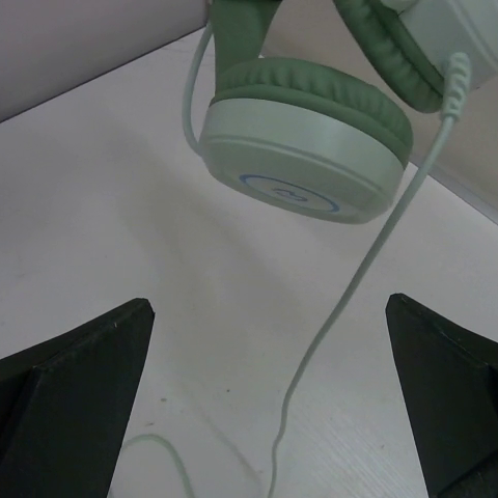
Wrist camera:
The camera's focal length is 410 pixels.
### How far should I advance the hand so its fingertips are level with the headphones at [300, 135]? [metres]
About 0.064 m, forward only.

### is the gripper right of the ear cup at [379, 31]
No

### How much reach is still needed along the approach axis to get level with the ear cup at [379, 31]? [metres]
Roughly 0.087 m ahead of the tips.

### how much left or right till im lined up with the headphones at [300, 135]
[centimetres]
Around 1.3 cm right.

